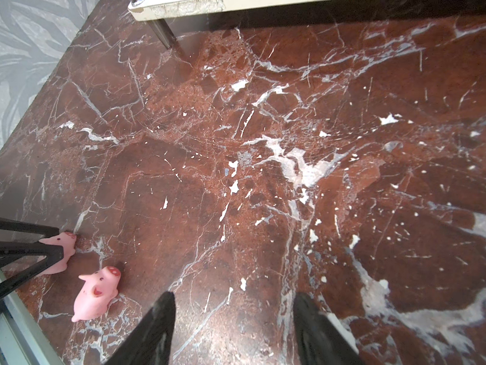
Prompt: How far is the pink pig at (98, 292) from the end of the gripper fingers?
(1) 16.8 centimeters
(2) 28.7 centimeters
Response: (1)

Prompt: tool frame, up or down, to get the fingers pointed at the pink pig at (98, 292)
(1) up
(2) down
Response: (2)

